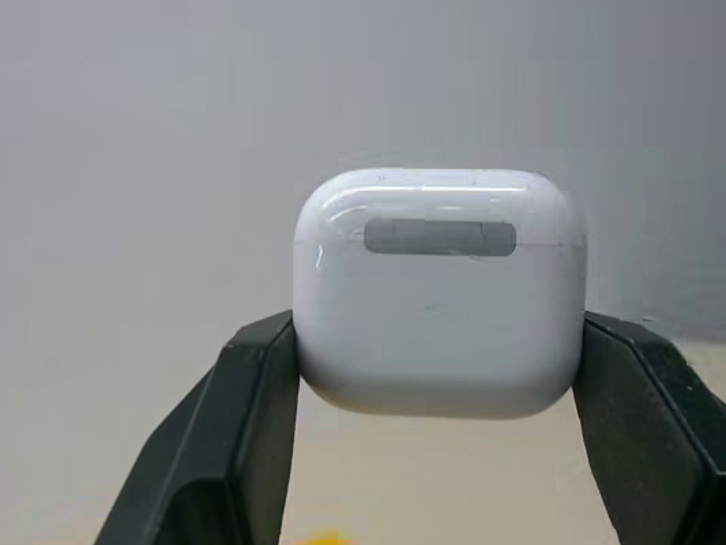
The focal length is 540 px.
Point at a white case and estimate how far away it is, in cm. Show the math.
Location: (440, 278)
Opposite edges: (294, 291), (583, 294)
Size in pixels = √((583 − 294)² + (294 − 291)²) = 289 px
Real size ≈ 4.8 cm
Depth = focal length × real size / size in pixels = 540 × 4.8 / 289 = 9.0 cm
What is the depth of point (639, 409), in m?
0.070
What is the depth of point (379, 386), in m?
0.088
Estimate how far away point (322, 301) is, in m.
0.089
